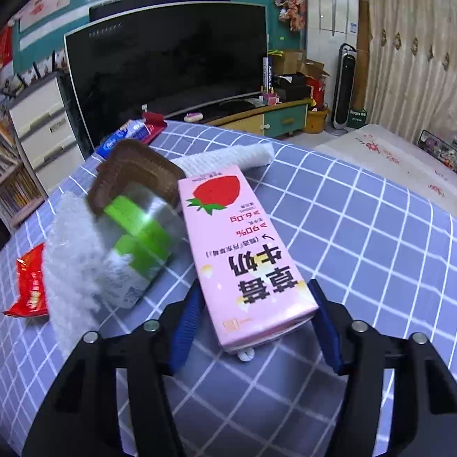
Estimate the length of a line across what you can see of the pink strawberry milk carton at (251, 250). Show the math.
Actual span ≈ 4.7 cm
Edge pixels: (197, 269), (282, 241)
Span in the image = √((282 − 197)² + (269 − 241)²) = 89 px
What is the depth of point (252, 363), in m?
0.10
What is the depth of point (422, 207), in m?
0.15
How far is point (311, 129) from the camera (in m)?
1.83
